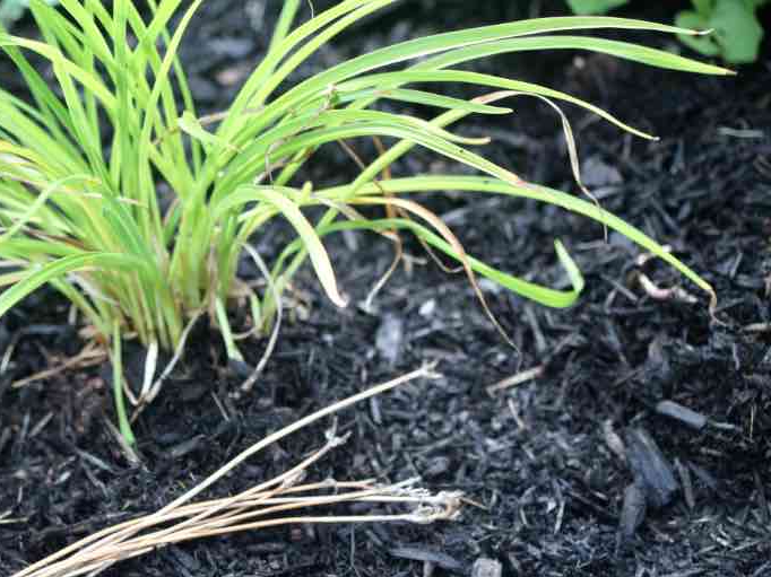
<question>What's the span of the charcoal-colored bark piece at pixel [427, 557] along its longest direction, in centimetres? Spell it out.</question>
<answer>Four centimetres.</answer>
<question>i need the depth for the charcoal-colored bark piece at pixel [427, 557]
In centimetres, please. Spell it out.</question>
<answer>Eighty-five centimetres.</answer>
